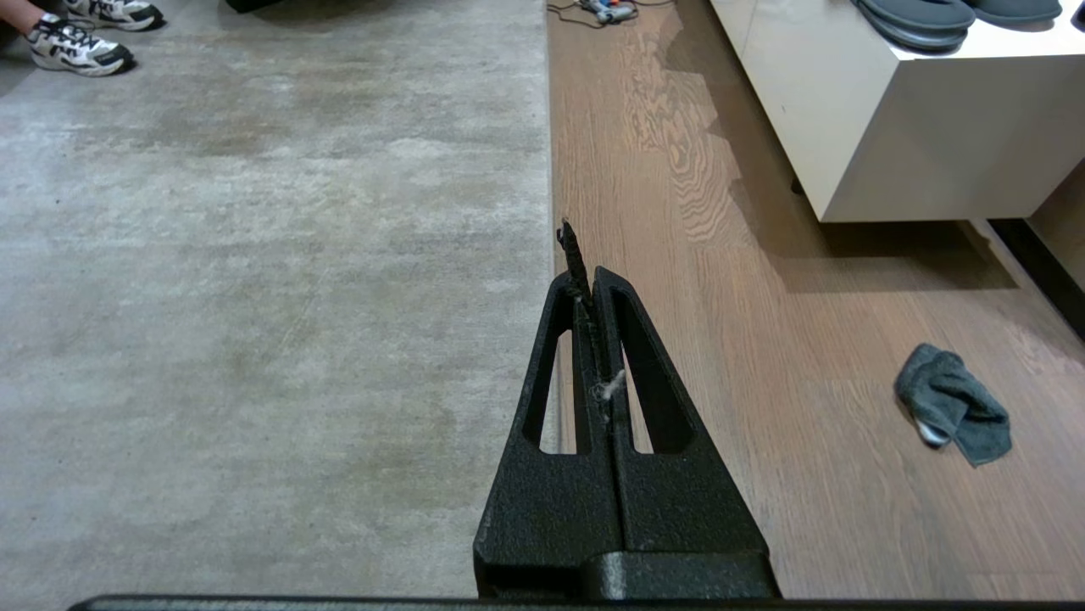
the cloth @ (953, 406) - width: 120 mm
